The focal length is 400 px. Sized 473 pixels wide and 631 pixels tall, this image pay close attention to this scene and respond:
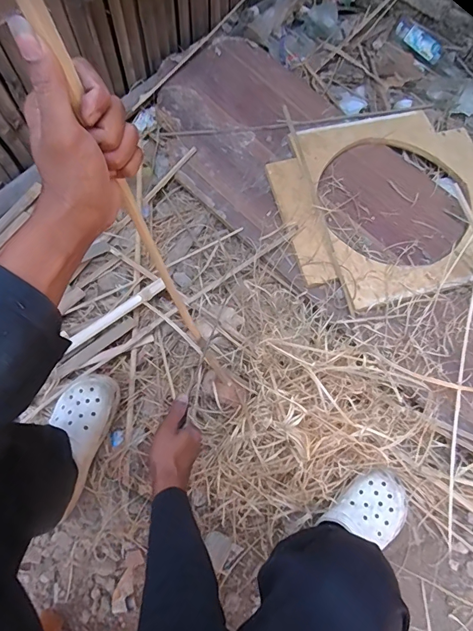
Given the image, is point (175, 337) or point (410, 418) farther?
point (175, 337)

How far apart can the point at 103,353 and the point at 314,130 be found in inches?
26.20

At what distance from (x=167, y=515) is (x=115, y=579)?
1.061ft

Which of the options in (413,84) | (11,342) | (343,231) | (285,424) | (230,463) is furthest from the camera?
(413,84)

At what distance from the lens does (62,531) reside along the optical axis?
26.61 inches

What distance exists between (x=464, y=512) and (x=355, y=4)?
1302 mm

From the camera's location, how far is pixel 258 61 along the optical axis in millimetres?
1016

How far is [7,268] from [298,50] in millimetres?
1101

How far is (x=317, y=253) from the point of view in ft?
2.654

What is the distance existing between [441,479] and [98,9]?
107.4cm

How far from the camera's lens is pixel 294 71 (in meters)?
1.034

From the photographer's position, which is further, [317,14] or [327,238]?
[317,14]

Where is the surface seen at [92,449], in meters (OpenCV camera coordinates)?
(-0.245, 0.227, 0.678)

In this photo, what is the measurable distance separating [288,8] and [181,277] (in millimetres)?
782

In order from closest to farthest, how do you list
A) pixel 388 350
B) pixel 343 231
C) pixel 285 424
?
pixel 285 424, pixel 388 350, pixel 343 231

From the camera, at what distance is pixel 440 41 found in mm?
1065

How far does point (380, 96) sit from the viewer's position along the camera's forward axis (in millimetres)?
1030

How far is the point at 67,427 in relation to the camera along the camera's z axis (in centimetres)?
66.4

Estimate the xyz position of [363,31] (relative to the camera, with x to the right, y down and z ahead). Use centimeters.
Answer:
(34.1, -76.5, 107.8)

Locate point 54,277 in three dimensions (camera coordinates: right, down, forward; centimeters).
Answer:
(-13.0, -2.7, 28.6)

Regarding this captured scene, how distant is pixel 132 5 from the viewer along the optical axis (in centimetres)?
83.6

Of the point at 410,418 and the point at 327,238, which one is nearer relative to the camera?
the point at 410,418

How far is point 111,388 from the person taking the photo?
688mm
